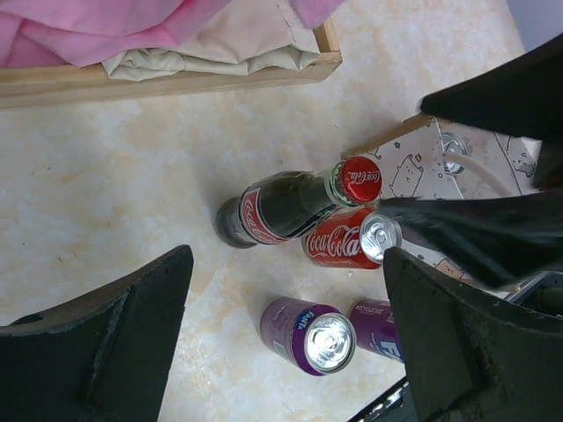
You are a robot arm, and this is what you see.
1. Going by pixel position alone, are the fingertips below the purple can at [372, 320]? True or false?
false
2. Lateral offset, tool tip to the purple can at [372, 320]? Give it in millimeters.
100 millimeters right
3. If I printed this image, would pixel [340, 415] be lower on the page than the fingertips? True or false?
true
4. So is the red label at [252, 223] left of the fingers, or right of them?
left
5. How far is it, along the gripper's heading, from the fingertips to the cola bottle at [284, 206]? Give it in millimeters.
roughly 80 millimeters
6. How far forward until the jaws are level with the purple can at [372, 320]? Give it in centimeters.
roughly 8.1 centimeters
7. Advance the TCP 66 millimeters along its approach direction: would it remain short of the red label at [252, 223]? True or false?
true
